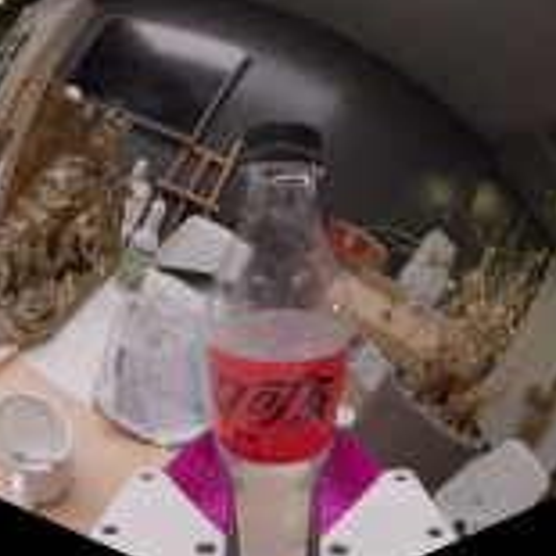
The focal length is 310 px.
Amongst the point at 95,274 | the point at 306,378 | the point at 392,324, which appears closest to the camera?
the point at 306,378

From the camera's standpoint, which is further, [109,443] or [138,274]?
[138,274]

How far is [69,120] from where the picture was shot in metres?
0.465

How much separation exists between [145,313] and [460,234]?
2.790m

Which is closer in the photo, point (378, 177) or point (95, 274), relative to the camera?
point (95, 274)

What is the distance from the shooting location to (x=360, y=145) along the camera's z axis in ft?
7.290

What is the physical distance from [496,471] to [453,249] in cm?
153.7

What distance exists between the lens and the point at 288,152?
0.308 ft

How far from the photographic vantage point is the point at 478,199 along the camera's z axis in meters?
2.544

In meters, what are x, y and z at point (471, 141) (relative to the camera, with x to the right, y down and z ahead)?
(1.746, -1.283, 2.237)

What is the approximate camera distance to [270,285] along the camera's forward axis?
9.0 centimetres

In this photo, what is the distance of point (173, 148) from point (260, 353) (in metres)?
2.399

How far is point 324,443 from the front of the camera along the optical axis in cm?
10.1

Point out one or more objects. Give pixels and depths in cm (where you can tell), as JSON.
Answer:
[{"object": "white cup", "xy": [30, 443], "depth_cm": 20.6}, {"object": "clear plastic bottle", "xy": [278, 353]}, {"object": "crumpled clear bag", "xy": [148, 353]}, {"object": "brown wooden model", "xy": [55, 227], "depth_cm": 45.5}]

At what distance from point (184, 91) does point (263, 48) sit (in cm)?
71.8

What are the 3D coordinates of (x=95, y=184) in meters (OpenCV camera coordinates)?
(-0.361, -0.193, 0.526)

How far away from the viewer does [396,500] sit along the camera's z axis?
72mm

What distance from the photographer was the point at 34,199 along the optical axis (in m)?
0.428
